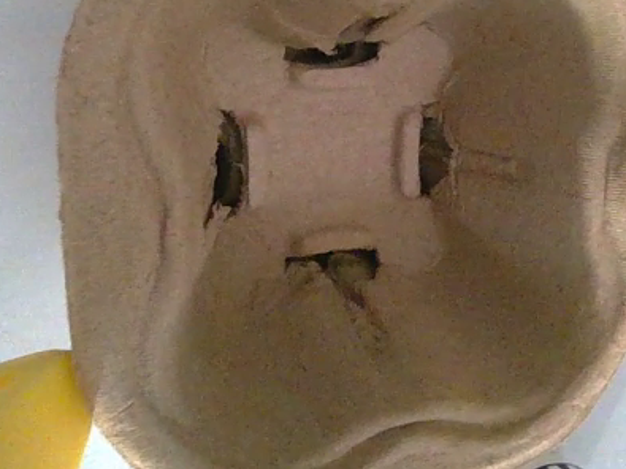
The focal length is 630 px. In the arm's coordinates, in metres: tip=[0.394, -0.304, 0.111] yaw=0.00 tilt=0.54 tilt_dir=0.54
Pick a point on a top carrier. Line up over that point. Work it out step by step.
Top carrier: pixel (335, 165)
Spot straight below the gripper: (213, 227)
Gap right in the image ≈ 0.017 m
Gap up in the image ≈ 0.023 m
Image right, in the arm's axes = (cos(yaw), sin(yaw)) = (cos(0.00), sin(0.00)) = (1.000, 0.000)
Image up, in the arm's axes = (-sin(yaw), cos(yaw)) = (0.000, 1.000)
Move = gap right × image right + gap up × image up = 0.017 × (1.000, 0.000) + 0.023 × (0.000, 1.000) = (0.017, 0.023) m
New position = tip + move = (0.394, -0.304) + (0.017, 0.023) = (0.411, -0.281) m
Distance to move = √(0.017² + 0.023²) = 0.029 m
Already lined up (within 0.02 m)? 0.029 ≥ 0.02, so no
